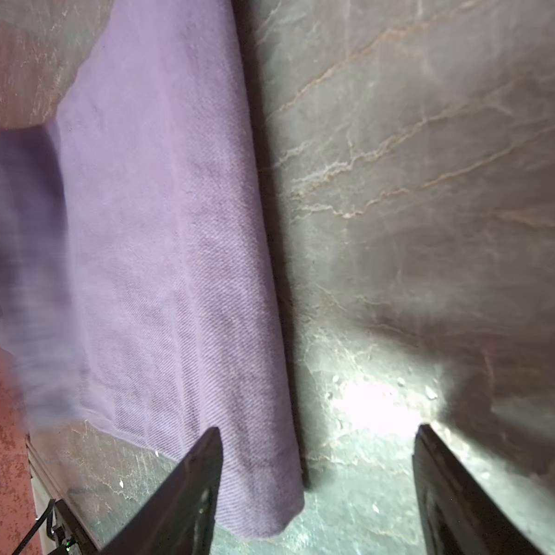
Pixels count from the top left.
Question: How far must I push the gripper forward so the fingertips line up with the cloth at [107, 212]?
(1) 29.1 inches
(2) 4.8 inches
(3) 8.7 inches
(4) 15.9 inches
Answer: (2) 4.8 inches

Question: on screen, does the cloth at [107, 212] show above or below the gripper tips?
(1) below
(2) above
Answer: (2) above

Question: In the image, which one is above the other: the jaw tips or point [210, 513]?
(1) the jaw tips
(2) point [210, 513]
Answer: (1) the jaw tips

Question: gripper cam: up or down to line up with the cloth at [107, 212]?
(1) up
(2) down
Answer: (1) up

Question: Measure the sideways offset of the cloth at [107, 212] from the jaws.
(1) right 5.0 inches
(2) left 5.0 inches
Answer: (2) left 5.0 inches

